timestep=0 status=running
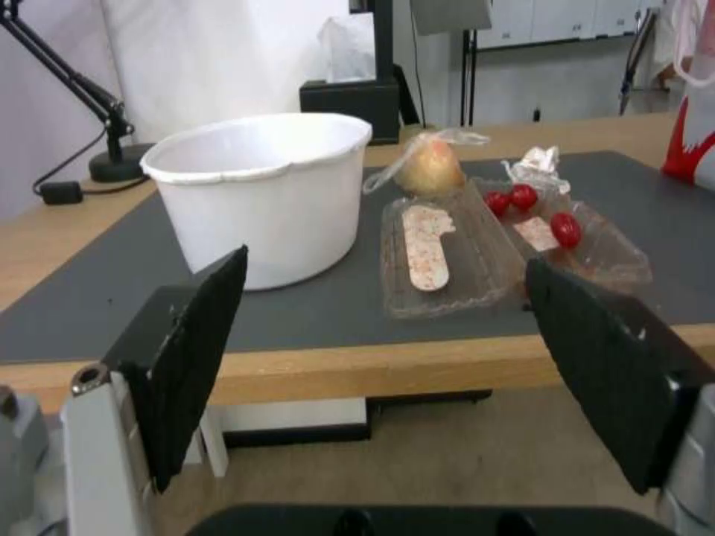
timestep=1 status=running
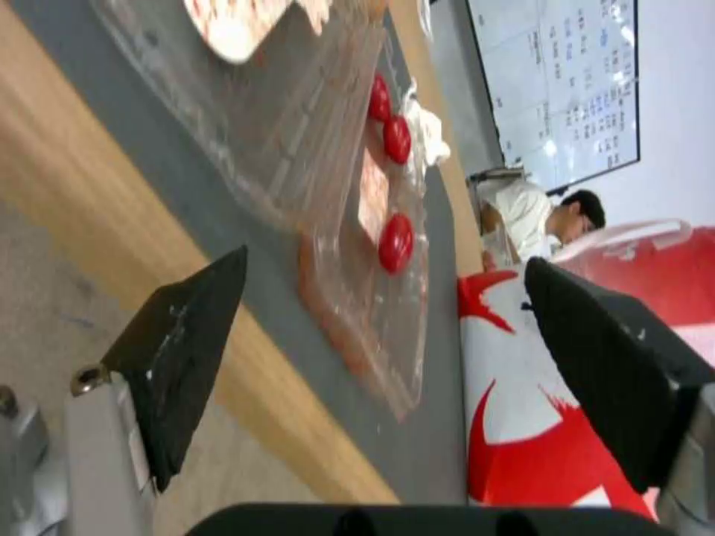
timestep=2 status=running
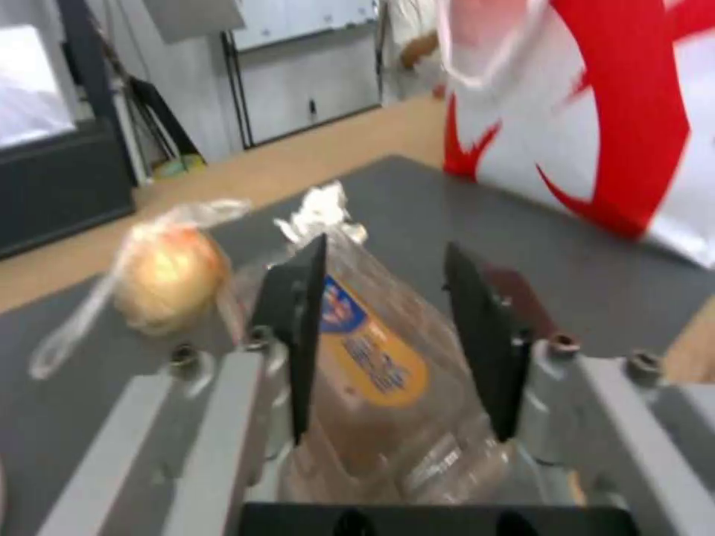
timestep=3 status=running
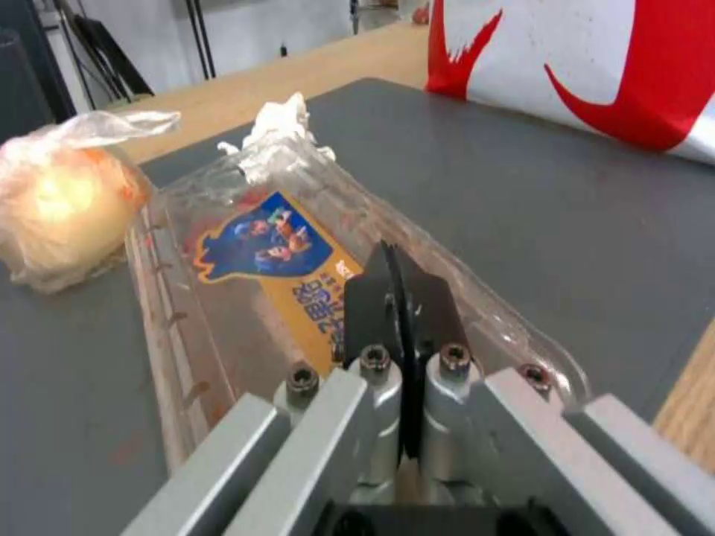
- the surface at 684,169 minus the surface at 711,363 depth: 0.10m.
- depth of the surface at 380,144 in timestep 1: 0.28m.
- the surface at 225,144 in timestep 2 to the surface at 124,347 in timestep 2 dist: 2.90m.
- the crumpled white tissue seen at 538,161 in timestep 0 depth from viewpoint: 0.48m.
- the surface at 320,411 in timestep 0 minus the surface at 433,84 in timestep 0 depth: -1.79m.
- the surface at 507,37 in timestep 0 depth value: 2.76m.
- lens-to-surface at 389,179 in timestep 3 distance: 0.27m.
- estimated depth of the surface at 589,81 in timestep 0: 3.12m.
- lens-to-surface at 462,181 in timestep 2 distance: 0.46m.
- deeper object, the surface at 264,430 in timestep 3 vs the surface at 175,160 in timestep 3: The surface at 175,160 in timestep 3.
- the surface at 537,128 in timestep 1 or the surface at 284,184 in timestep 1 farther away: The surface at 537,128 in timestep 1.
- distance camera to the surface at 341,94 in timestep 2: 3.47m.
